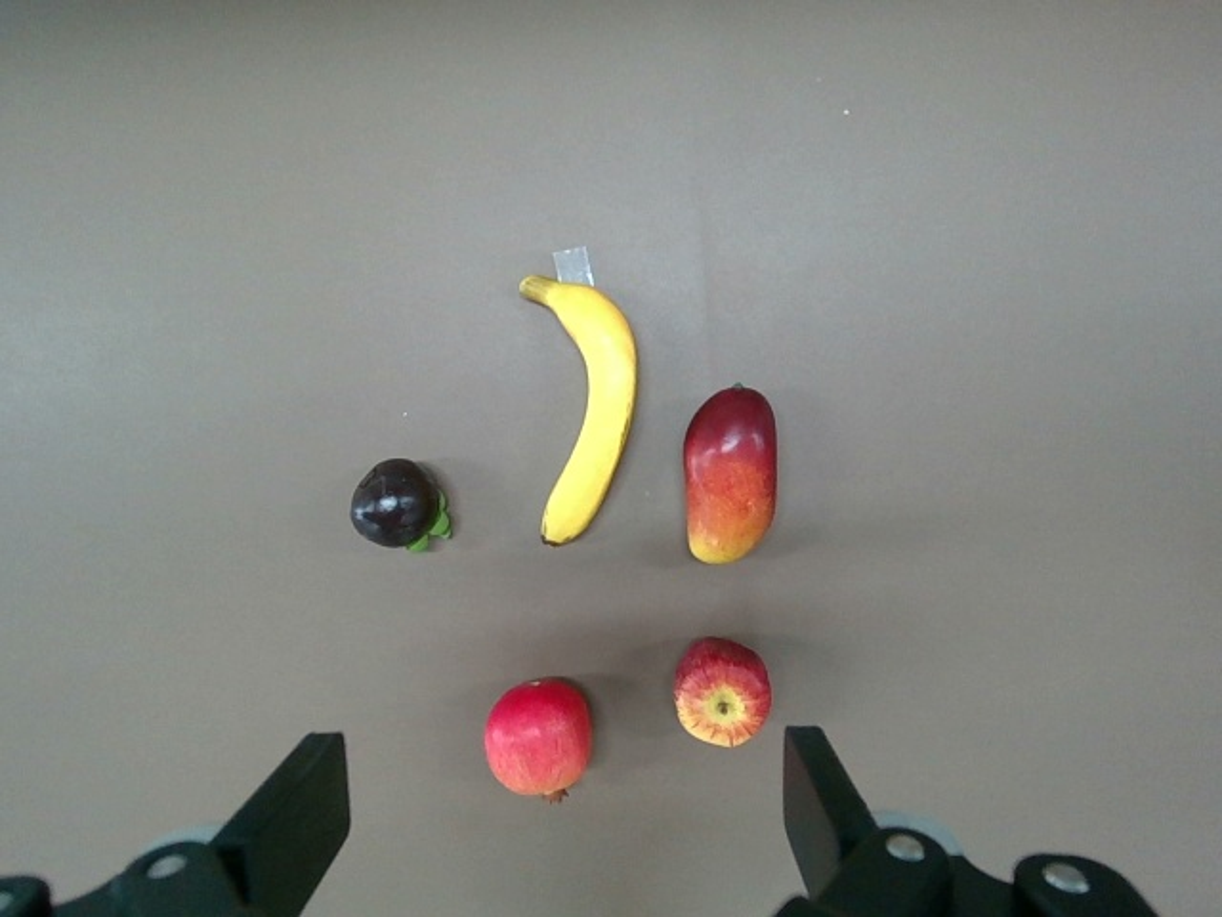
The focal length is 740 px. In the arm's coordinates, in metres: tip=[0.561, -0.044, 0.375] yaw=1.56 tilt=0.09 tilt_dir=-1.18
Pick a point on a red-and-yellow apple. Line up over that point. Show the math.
Red-and-yellow apple: at (720, 690)
Where the gripper would land: (647, 486)
Gap right in the picture ≈ 0.050 m
Gap up in the picture ≈ -0.129 m
Picture right, in the arm's axes = (cos(yaw), sin(yaw)) = (cos(1.56), sin(1.56)) = (0.011, 1.000)
Picture up, in the arm's axes = (-sin(yaw), cos(yaw)) = (-1.000, 0.011)
Move = gap right · picture right + gap up · picture up = 0.050 · (0.011, 1.000) + (-0.129) · (-1.000, 0.011) = (0.130, 0.049) m
Goal = tip + move = (0.561, -0.044) + (0.130, 0.049) = (0.691, 0.005) m
Length of the move = √(0.130² + 0.049²) = 0.139 m
Lined up before the move (within 0.02 m)? 0.139 ≥ 0.02, so no
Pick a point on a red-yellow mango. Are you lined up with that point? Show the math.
Red-yellow mango: at (730, 472)
Where the gripper would land: (647, 486)
Gap right in the picture ≈ 0.057 m
Gap up in the picture ≈ 0.018 m
Picture right, in the arm's axes = (cos(yaw), sin(yaw)) = (cos(1.56), sin(1.56)) = (0.011, 1.000)
Picture up, in the arm's axes = (-sin(yaw), cos(yaw)) = (-1.000, 0.011)
Move = gap right · picture right + gap up · picture up = 0.057 · (0.011, 1.000) + 0.018 · (-1.000, 0.011) = (-0.017, 0.057) m
Goal = tip + move = (0.561, -0.044) + (-0.017, 0.057) = (0.544, 0.013) m
Length of the move = √((-0.017)² + 0.057²) = 0.059 m
Lined up (within 0.02 m)? 0.059 ≥ 0.02, so no
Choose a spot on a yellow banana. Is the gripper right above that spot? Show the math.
Yellow banana: at (590, 413)
Where the gripper would land: (647, 486)
Gap right in the picture ≈ -0.036 m
Gap up in the picture ≈ 0.056 m
Picture right, in the arm's axes = (cos(yaw), sin(yaw)) = (cos(1.56), sin(1.56)) = (0.011, 1.000)
Picture up, in the arm's axes = (-sin(yaw), cos(yaw)) = (-1.000, 0.011)
Move = gap right · picture right + gap up · picture up = -0.036 · (0.011, 1.000) + 0.056 · (-1.000, 0.011) = (-0.056, -0.035) m
Goal = tip + move = (0.561, -0.044) + (-0.056, -0.035) = (0.505, -0.079) m
Length of the move = √((-0.056)² + (-0.035)²) = 0.066 m
Lined up (within 0.02 m)? 0.066 ≥ 0.02, so no
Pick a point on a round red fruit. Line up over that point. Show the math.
Round red fruit: at (539, 736)
Where the gripper would land: (647, 486)
Gap right in the picture ≈ -0.073 m
Gap up in the picture ≈ -0.162 m
Picture right, in the arm's axes = (cos(yaw), sin(yaw)) = (cos(1.56), sin(1.56)) = (0.011, 1.000)
Picture up, in the arm's axes = (-sin(yaw), cos(yaw)) = (-1.000, 0.011)
Move = gap right · picture right + gap up · picture up = -0.073 · (0.011, 1.000) + (-0.162) · (-1.000, 0.011) = (0.161, -0.075) m
Goal = tip + move = (0.561, -0.044) + (0.161, -0.075) = (0.722, -0.119) m
Length of the move = √(0.161² + (-0.075)²) = 0.178 m
Lined up before the move (within 0.02 m)? 0.178 ≥ 0.02, so no
